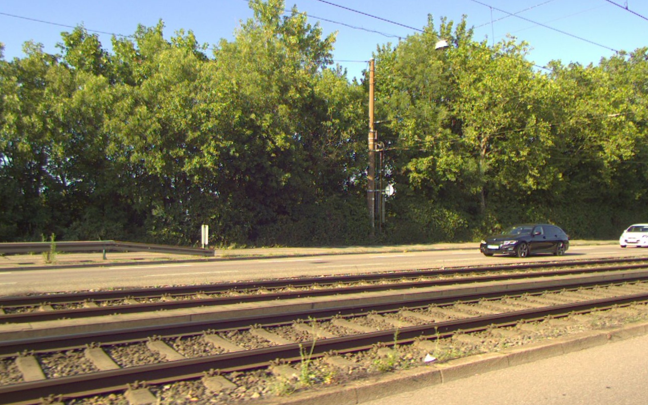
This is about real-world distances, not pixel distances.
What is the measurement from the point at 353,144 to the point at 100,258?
18.3 meters

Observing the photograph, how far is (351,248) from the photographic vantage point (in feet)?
86.5

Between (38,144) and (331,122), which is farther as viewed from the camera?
(331,122)

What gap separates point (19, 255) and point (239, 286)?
1183cm

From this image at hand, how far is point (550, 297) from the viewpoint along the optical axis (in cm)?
972

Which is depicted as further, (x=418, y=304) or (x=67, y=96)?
(x=67, y=96)

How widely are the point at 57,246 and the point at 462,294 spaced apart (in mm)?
13647

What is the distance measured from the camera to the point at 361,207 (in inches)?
1292

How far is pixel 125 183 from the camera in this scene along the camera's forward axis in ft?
80.0

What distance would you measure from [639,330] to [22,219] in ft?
72.6

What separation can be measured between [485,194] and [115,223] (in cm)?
3048

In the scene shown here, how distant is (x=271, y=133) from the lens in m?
26.4

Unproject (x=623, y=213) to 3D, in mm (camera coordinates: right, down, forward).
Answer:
(30758, 1144, 56560)

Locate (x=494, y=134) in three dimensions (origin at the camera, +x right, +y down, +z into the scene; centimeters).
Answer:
(1480, -571, 4671)

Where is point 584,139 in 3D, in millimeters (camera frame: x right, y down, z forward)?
(22695, -5329, 47804)

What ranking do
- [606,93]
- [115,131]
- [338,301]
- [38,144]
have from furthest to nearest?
1. [606,93]
2. [115,131]
3. [38,144]
4. [338,301]

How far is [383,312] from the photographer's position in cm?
766

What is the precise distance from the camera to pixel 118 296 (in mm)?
8202

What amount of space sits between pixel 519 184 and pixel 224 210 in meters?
27.0

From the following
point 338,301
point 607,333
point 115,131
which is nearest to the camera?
point 607,333

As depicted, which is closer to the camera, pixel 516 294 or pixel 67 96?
pixel 516 294

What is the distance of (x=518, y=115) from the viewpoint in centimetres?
3946

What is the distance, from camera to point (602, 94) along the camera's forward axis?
45.5 meters
